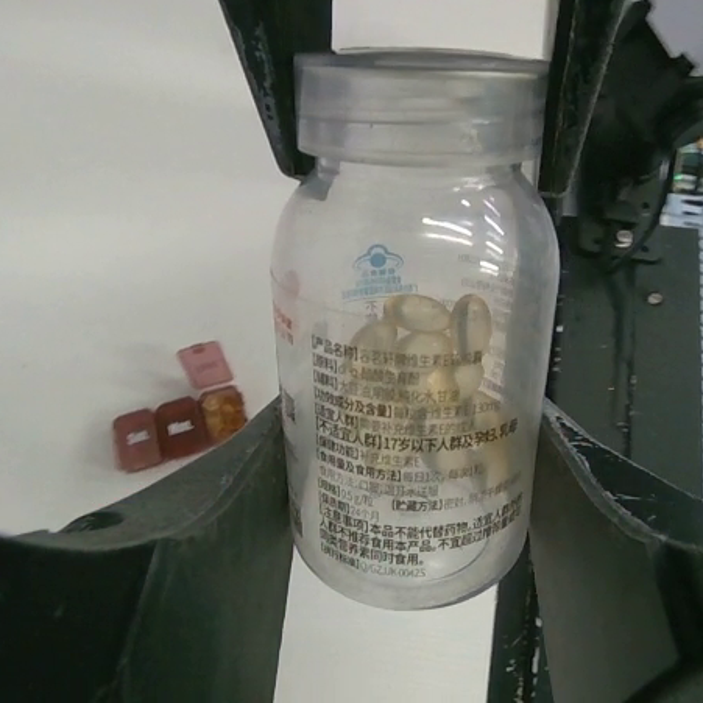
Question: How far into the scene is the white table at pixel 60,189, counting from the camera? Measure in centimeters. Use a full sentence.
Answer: The estimated depth of the white table at pixel 60,189 from the camera is 47.2 centimeters.

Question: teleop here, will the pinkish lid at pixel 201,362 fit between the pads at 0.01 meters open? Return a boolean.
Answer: false

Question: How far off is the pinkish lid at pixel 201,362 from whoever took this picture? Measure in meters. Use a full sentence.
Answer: The distance between the lens and the pinkish lid at pixel 201,362 is 0.401 meters.

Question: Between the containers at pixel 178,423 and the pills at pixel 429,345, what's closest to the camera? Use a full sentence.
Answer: For the containers at pixel 178,423 versus the pills at pixel 429,345, closer to the camera is the pills.

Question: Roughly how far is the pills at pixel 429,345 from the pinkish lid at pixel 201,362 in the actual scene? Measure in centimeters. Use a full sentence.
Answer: Measured point to point, the pills at pixel 429,345 and the pinkish lid at pixel 201,362 are 34.3 centimeters apart.

